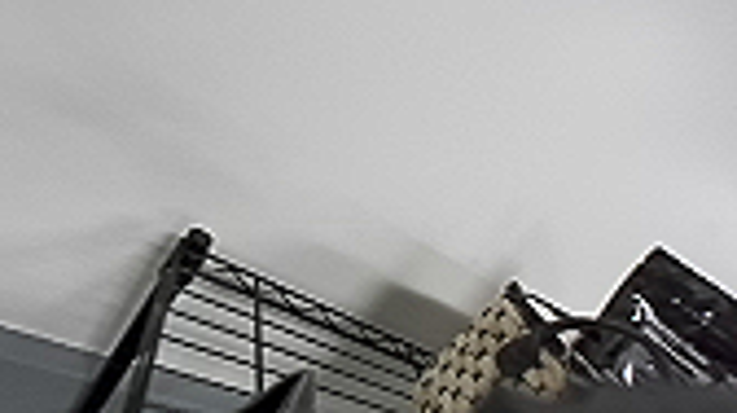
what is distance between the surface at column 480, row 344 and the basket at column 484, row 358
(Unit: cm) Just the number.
1.5
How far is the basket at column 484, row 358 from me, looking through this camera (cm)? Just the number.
40.8
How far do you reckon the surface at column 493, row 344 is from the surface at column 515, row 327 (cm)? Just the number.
3.0
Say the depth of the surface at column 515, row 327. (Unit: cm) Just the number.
39.6
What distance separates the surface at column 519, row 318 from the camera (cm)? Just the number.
39.8
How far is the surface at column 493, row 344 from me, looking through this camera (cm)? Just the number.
40.8
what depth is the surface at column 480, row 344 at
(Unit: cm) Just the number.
41.9
